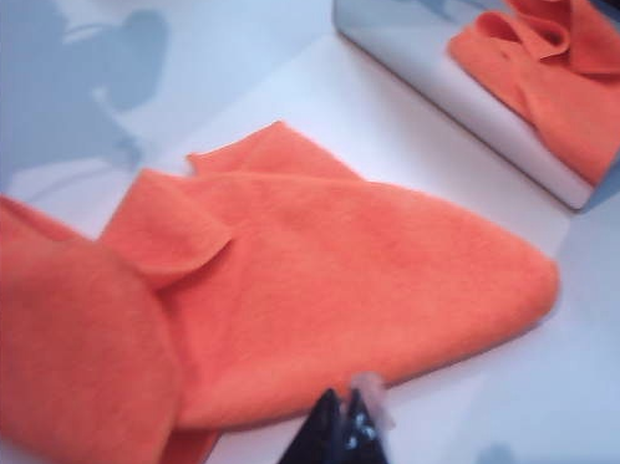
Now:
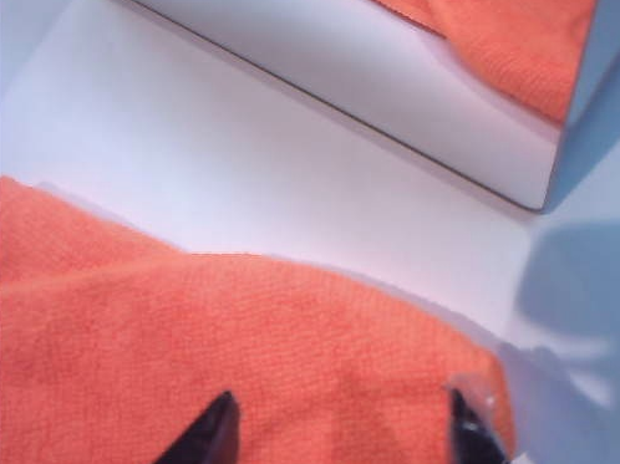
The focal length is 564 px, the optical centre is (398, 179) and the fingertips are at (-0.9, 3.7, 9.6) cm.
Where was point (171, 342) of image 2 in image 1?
[377, 226]
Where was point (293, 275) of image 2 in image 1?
[449, 208]
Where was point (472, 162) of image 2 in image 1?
[548, 178]
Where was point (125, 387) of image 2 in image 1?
[345, 243]
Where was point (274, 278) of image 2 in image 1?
[439, 207]
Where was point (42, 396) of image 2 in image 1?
[296, 235]
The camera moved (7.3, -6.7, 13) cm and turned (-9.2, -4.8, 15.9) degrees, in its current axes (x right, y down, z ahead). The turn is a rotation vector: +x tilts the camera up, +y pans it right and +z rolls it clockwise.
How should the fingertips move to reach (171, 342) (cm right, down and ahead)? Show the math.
Same point in image 1: (377, 226)
Lens distortion: small
Without the rotation = (377, 226) rotated by (9.2, 4.8, -15.9) degrees = (425, 134)
Shift in x = 425 - 171 = 254 px
Pixels from centre = 425 - 398 = 27 px
Depth = (focal length * move right - pixels from centre * move ahead) / shift = (564 * 7.3 - 27 * 13) / 254 = (4117.2 - 351) / 254 = 3766.2 / 254 = 14.8 cm
Right of the camera = (x - centre x) * depth / focal length = (171 - 398) * 14.8 / 564 = -6.0 cm
Down from the camera = (y - centre y) * depth / focal length = (342 - 179) * 14.8 / 564 = 4.3 cm
Offset = (right, down, depth) - fingertips = (-6.0, 4.3, 14.8) - (-0.9, 3.7, 9.6) = (-5.1, 0.6, 5.2) cm
Is that point where the fingertips would close? no
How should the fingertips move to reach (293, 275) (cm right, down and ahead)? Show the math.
Same point in image 1: (449, 208)
Lens distortion: small
Without the rotation = (449, 208) rotated by (9.2, 4.8, -15.9) degrees = (491, 96)
Shift in x = 491 - 293 = 198 px
Pixels from centre = 491 - 398 = 93 px
Depth = (focal length * move right - pixels from centre * move ahead) / shift = (564 * 7.3 - 93 * 13) / 198 = (4117.2 - 1209) / 198 = 2908.2 / 198 = 14.7 cm
Right of the camera = (x - centre x) * depth / focal length = (293 - 398) * 14.7 / 564 = -2.7 cm
Down from the camera = (y - centre y) * depth / focal length = (275 - 179) * 14.7 / 564 = 2.5 cm
Offset = (right, down, depth) - fingertips = (-2.7, 2.5, 14.7) - (-0.9, 3.7, 9.6) = (-1.8, -1.2, 5.1) cm
Is that point where the fingertips would close? no
